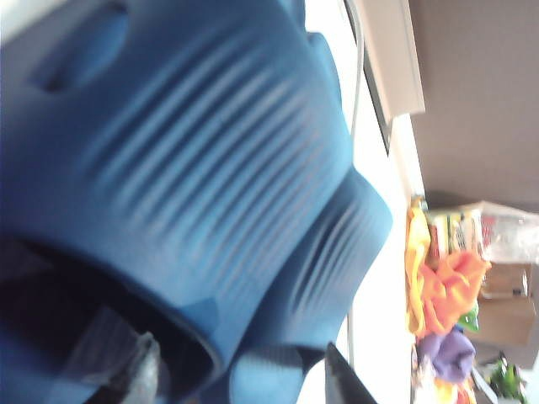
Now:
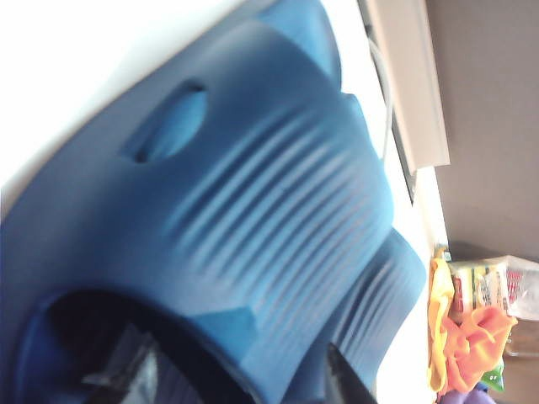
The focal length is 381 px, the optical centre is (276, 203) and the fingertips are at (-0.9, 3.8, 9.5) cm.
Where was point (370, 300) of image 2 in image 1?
[334, 245]
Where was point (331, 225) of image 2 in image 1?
[279, 161]
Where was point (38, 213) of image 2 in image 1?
out of view
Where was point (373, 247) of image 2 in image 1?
[330, 185]
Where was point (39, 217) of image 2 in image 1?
out of view
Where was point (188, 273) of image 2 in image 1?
[112, 217]
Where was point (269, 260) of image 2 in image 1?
[208, 202]
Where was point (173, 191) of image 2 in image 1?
[90, 123]
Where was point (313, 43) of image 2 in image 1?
out of view
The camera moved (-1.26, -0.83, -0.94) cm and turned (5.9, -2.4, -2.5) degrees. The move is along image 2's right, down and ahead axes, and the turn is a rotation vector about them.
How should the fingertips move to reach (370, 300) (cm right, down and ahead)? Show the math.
In image 1: (334, 245)
Lens distortion: small
Corrected for the turn = (334, 245) rotated by (-5.9, 2.4, 2.5) degrees = (349, 289)
Shift in x = 349 - 370 = -21 px
Pixels from centre = 349 - 276 = 73 px
Depth = (focal length × move right - pixels from centre × move ahead) / shift = (381 × (-1.26) - 73 × (-0.94)) / (-21) = (-480.06 - (-68.62)) / (-21) = -411.44 / (-21) = 19.6 cm
Right of the camera = (x - centre x) × depth / focal length = (370 - 276) × 19.6 / 381 = 4.8 cm
Down from the camera = (y - centre y) × depth / focal length = (300 - 203) × 19.6 / 381 = 5.0 cm
From the fingertips = (right, down, depth) - fingertips = (4.8, 5.0, 19.6) - (-0.9, 3.8, 9.5) = (5.7, 1.2, 10.1) cm
If I closed now, would that point be between the fingertips? no
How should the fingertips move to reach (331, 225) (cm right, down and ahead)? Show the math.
In image 1: (279, 161)
Lens distortion: small
Corrected for the turn = (279, 161) rotated by (-5.9, 2.4, 2.5) degrees = (296, 201)
Shift in x = 296 - 331 = -35 px
Pixels from centre = 296 - 276 = 20 px
Depth = (focal length × move right - pixels from centre × move ahead) / shift = (381 × (-1.26) - 20 × (-0.94)) / (-35) = (-480.06 - (-18.8)) / (-35) = -461.26 / (-35) = 13.2 cm
Right of the camera = (x - centre x) × depth / focal length = (331 - 276) × 13.2 / 381 = 1.9 cm
Down from the camera = (y - centre y) × depth / focal length = (225 - 203) × 13.2 / 381 = 0.8 cm
From the fingertips = (right, down, depth) - fingertips = (1.9, 0.8, 13.2) - (-0.9, 3.8, 9.5) = (2.8, -3.0, 3.7) cm
If I closed now, would that point be between the fingertips? no
